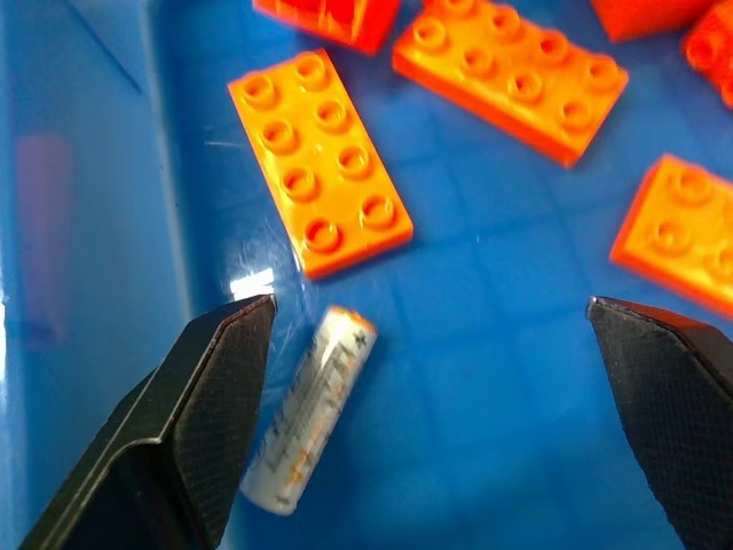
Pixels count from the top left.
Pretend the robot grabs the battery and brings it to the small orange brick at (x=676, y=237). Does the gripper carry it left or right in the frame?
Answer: right
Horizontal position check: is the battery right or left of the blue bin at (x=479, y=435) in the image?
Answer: left
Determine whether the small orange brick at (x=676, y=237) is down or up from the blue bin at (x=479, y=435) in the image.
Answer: up
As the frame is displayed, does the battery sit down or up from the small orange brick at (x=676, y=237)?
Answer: down
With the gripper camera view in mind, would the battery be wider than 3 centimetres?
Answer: no
